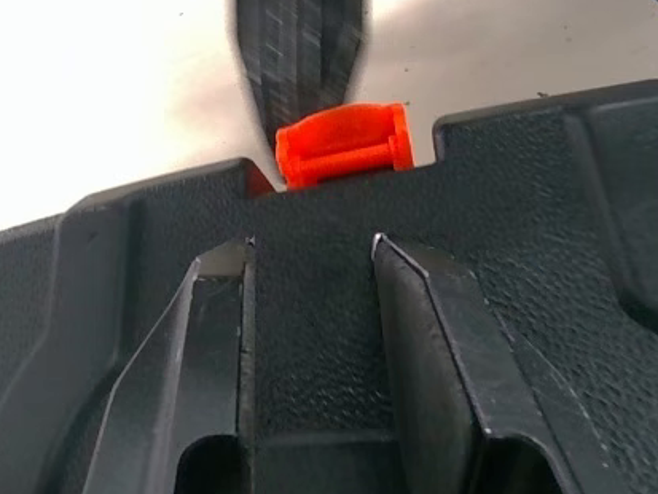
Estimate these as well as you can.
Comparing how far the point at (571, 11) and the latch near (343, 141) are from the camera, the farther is the point at (571, 11).
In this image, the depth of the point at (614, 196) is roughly 10 centimetres.
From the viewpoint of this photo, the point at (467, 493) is 6 centimetres away.
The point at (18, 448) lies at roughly 10 centimetres from the camera.
